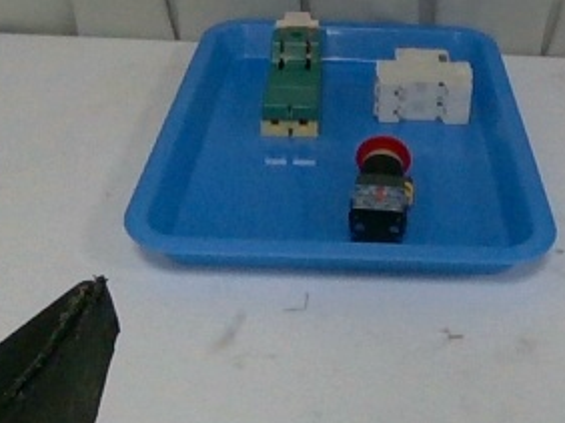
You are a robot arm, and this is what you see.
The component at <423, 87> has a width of 7.5 centimetres.
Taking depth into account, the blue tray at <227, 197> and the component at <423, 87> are 17.9 centimetres apart.
